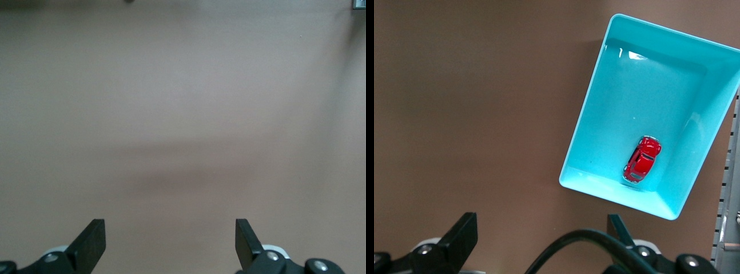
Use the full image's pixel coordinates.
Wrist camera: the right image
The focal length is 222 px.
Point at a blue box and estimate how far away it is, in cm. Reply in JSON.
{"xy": [587, 116], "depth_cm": 49.4}
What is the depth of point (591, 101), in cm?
48.7
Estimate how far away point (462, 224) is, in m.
0.130
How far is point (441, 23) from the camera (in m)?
0.469
